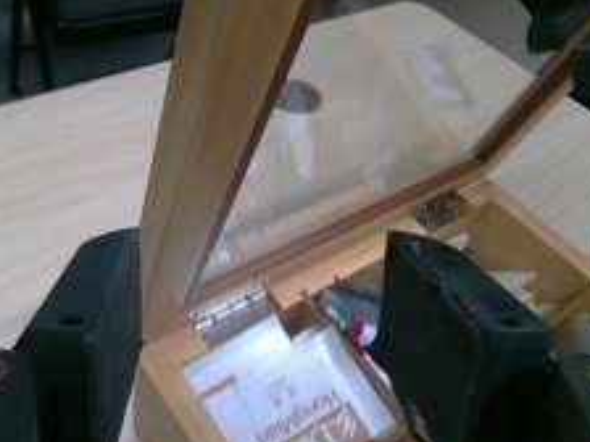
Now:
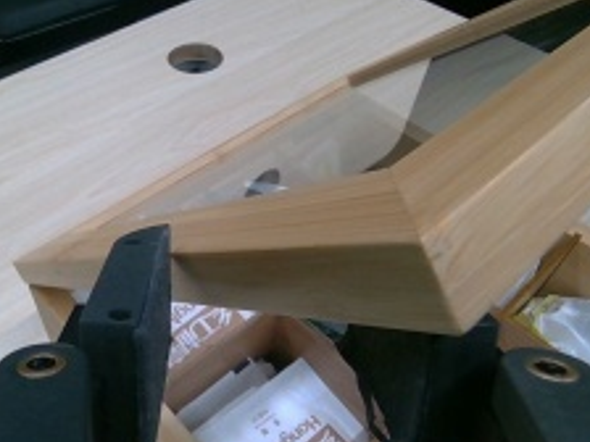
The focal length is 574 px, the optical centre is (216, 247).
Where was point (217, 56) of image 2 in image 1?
[315, 97]
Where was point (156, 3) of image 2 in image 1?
hidden
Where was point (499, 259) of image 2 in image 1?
moved
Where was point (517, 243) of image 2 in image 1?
moved
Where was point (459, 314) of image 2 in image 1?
moved
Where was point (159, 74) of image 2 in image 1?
hidden
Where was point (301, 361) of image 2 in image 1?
out of view
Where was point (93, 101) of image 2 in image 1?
hidden
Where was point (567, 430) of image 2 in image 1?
on the gripper
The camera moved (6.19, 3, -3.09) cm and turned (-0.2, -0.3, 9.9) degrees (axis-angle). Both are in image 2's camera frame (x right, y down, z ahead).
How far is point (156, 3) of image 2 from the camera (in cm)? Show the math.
In image 1: hidden, so can't triangulate
Estimated depth ≈ 109.6 cm
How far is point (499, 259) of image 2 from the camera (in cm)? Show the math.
In image 1: it moved, so can't triangulate
Estimated depth ≈ 7.8 cm
